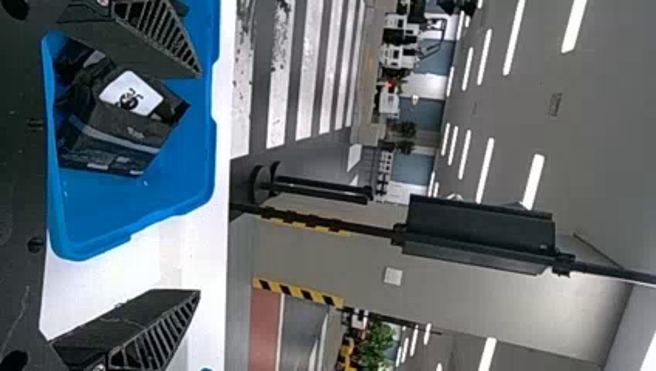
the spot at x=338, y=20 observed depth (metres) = 4.3
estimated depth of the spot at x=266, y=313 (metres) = 3.4
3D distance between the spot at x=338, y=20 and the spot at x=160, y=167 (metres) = 4.4
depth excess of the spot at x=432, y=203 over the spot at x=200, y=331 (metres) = 1.1
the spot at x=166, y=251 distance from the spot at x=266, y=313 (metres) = 3.2
